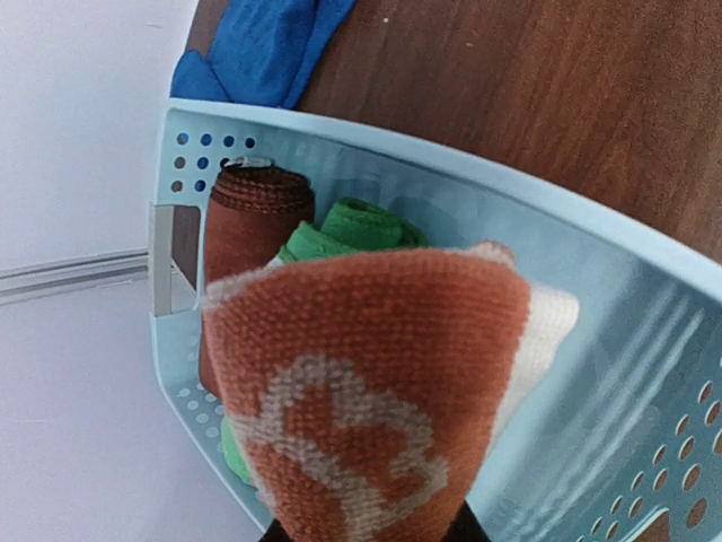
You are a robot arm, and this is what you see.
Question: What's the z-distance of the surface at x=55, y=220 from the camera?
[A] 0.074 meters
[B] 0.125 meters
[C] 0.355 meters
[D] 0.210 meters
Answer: C

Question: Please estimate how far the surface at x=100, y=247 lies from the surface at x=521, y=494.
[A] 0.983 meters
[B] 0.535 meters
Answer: B

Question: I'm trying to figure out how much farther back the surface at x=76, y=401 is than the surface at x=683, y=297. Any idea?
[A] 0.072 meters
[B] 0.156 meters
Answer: B

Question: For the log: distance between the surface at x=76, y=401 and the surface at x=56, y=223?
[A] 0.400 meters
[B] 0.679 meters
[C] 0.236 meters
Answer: C

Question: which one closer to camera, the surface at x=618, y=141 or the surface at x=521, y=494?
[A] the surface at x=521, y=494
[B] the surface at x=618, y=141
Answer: B

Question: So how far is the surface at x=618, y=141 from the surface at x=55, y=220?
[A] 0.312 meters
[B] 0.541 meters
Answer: B

